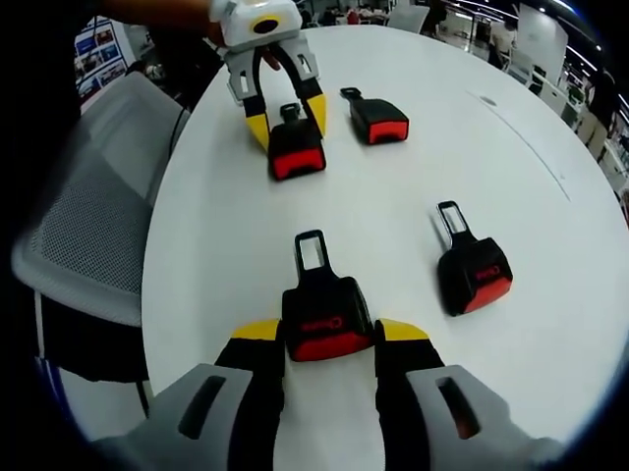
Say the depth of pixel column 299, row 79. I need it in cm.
The camera is 18.0 cm from pixel column 299, row 79.
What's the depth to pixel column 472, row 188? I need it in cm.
I'd estimate 16.3 cm.
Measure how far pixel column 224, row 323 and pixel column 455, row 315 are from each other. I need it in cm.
16.6 cm or so.
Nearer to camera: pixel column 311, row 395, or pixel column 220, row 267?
Pixel column 311, row 395 sits closer.
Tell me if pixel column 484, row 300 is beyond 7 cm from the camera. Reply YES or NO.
YES
